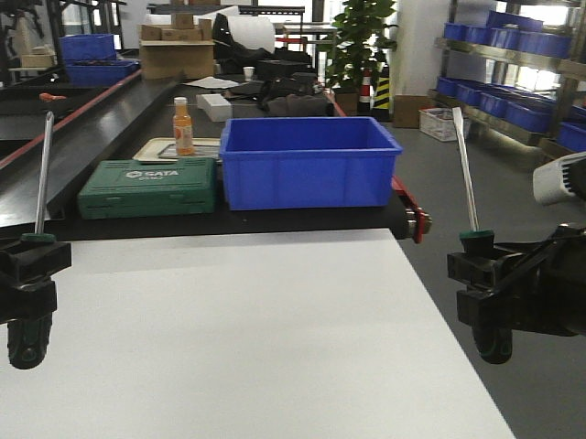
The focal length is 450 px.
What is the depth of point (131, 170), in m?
1.33
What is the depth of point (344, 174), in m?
1.19
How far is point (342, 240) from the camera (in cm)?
117.3
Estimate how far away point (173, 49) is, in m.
2.88
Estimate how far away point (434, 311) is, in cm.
91.3
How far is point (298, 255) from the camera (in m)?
1.10
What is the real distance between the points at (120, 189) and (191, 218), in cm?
20.4
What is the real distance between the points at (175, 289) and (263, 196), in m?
0.36
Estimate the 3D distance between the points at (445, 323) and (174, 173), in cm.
83.0
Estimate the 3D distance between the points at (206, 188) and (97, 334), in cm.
47.5
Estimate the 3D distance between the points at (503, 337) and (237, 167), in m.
0.90
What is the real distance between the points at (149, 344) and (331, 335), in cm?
33.7
